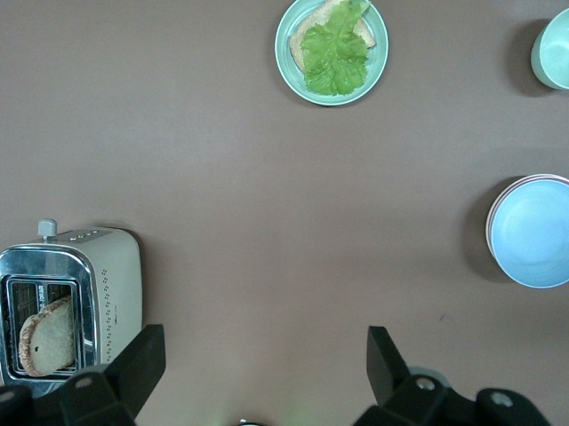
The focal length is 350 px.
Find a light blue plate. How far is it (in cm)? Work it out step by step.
Pixel: (528, 232)
Endpoints: (528, 181), (528, 286)
Size in pixels = 286 − 181 = 105 px
Actual size ≈ 19.5 cm
Distance from the camera = focal length × actual size ÷ size in pixels = 350 × 19.5 ÷ 105 = 65.0 cm
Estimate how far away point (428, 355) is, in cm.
69.8
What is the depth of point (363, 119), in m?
0.641
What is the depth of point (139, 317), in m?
0.654
